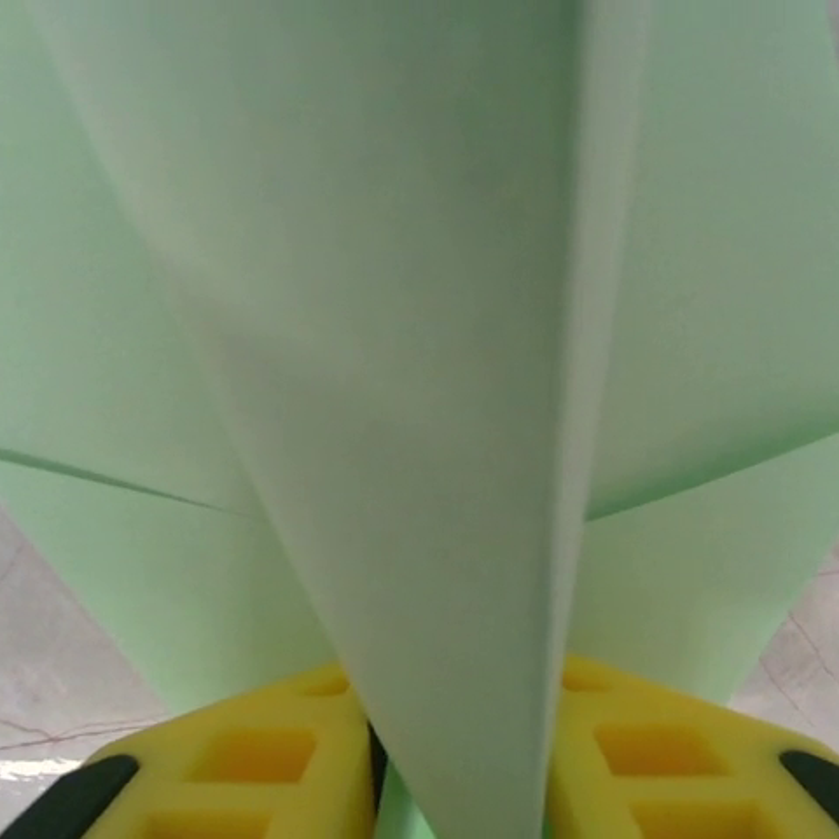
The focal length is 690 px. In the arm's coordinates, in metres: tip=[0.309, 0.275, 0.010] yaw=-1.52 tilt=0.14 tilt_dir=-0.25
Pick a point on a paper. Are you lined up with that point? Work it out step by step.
Paper: pixel (305, 252)
Spot straight below the gripper: (453, 680)
Offset right in the picture ≈ -0.015 m
Offset up in the picture ≈ 0.057 m
Picture right, in the arm's axes = (cos(yaw), sin(yaw)) = (cos(-1.52), sin(-1.52)) = (0.051, -0.999)
Picture up, in the arm's axes = (-sin(yaw), cos(yaw)) = (0.999, 0.051)
Move = offset right × picture right + offset up × picture up = -0.015 × (0.051, -0.999) + 0.057 × (0.999, 0.051) = (0.056, 0.018) m
Target = tip + move = (0.309, 0.275) + (0.056, 0.018) = (0.365, 0.293) m
Length of the move = √(0.056² + 0.018²) = 0.059 m
Lined up (within 0.02 m)? 0.059 ≥ 0.02, so no
